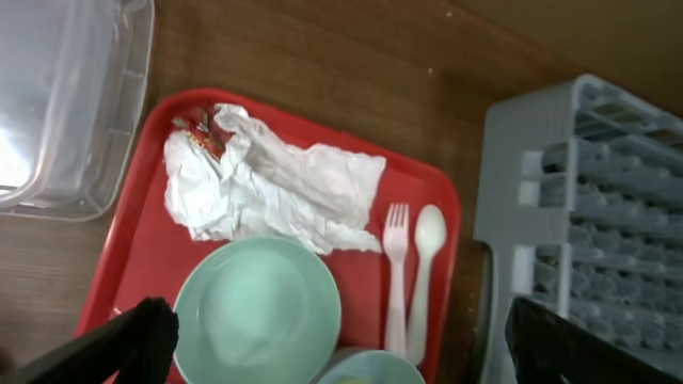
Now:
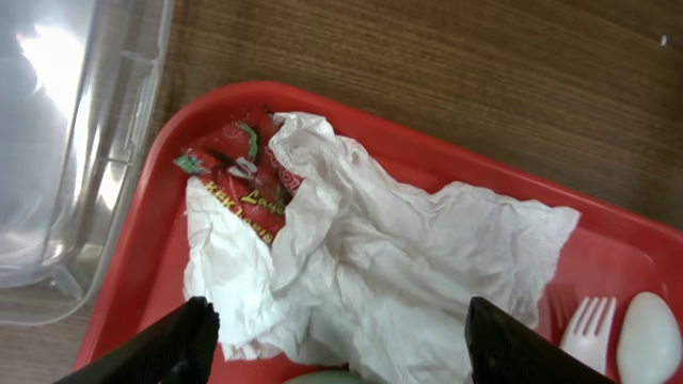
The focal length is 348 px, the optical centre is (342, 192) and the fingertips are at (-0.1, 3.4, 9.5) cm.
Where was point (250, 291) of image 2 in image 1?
[205, 197]
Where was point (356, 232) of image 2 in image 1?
[261, 163]
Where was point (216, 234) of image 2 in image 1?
[183, 170]
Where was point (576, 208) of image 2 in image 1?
[386, 157]
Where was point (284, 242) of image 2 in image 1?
[225, 157]
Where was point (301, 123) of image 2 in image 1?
[230, 109]
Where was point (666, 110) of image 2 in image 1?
[434, 105]
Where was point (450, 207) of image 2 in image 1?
[315, 156]
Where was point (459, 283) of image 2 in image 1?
[321, 195]
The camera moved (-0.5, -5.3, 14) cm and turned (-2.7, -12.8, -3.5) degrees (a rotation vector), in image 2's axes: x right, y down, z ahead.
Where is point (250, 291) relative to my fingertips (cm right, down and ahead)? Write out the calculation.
Match in image 1: (205, 197)
Lens distortion: small
Corrected for the turn = (205, 197) rotated by (2.7, 12.8, 3.5) degrees = (289, 175)
Shift in y = 175 − 291 = -116 px
Pixels from centre = 175 − 192 = -17 px
Depth = (focal length × move down − pixels from centre × move ahead) ÷ shift = (348 × (-5.3) − (-17) × 14) ÷ (-116) = (-1844.4 − (-238)) ÷ (-116) = -1606.4 ÷ (-116) = 13.8 cm
Right of the camera = (x − centre x) × depth ÷ focal length = (250 − 342) × 13.8 ÷ 348 = -3.6 cm
Down from the camera = (y − centre y) × depth ÷ focal length = (291 − 192) × 13.8 ÷ 348 = 3.9 cm
From the fingertips = (right, down, depth) − fingertips = (-3.6, 3.9, 13.8) − (-0.1, 3.4, 9.5) = (-3.5, 0.5, 4.3) cm
Between the fingers? no
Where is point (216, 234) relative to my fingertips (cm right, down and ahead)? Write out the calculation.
Match in image 1: (183, 170)
Lens distortion: small
Corrected for the turn = (183, 170) rotated by (2.7, 12.8, 3.5) degrees = (271, 149)
Shift in y = 149 − 234 = -85 px
Pixels from centre = 149 − 192 = -43 px
Depth = (focal length × move down − pixels from centre × move ahead) ÷ shift = (348 × (-5.3) − (-43) × 14) ÷ (-85) = (-1844.4 − (-602)) ÷ (-85) = -1242.4 ÷ (-85) = 14.6 cm
Right of the camera = (x − centre x) × depth ÷ focal length = (216 − 342) × 14.6 ÷ 348 = -5.3 cm
Down from the camera = (y − centre y) × depth ÷ focal length = (234 − 192) × 14.6 ÷ 348 = 1.8 cm
From the fingertips = (right, down, depth) − fingertips = (-5.3, 1.8, 14.6) − (-0.1, 3.4, 9.5) = (-5.2, -1.6, 5.1) cm
Between the fingers? no
